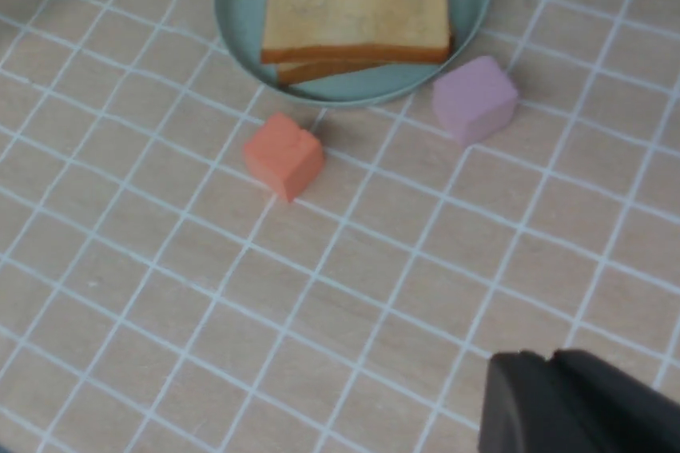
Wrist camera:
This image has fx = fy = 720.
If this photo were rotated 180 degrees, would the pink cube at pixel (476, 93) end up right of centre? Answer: no
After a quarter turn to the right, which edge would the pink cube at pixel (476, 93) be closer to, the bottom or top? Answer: bottom
